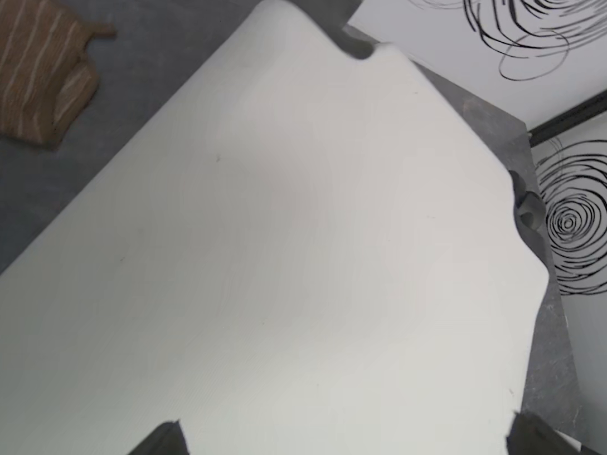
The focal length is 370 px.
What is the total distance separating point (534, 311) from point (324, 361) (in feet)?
0.631

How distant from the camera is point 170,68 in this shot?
415 mm

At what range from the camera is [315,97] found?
223 millimetres

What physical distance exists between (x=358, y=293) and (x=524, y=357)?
0.151m

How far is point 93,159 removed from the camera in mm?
363

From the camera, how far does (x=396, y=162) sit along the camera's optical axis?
9.60 inches

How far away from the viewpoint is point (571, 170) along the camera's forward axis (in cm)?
78.2

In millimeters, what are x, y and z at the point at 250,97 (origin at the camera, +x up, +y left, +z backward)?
(65, 27, -204)

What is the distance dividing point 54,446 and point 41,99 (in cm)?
29.6

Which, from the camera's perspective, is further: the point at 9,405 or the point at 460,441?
the point at 460,441

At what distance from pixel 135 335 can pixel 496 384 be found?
22.2 centimetres

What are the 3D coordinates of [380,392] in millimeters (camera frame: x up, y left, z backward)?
(-84, -43, -200)

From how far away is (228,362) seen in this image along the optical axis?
0.556 feet

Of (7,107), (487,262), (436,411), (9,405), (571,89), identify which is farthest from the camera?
(571,89)

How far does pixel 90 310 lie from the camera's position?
155 mm

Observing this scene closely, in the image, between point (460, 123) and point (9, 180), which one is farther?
point (9, 180)

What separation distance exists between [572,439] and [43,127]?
0.898 meters

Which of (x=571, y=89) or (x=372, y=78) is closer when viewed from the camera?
(x=372, y=78)

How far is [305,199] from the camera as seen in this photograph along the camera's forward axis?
0.673ft

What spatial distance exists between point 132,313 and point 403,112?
202 millimetres

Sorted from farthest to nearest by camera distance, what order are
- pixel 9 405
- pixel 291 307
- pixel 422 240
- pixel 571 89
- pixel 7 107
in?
pixel 571 89, pixel 7 107, pixel 422 240, pixel 291 307, pixel 9 405

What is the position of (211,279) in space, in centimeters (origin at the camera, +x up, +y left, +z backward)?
(-2.2, 4.0, -17.5)

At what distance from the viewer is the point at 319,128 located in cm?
22.0
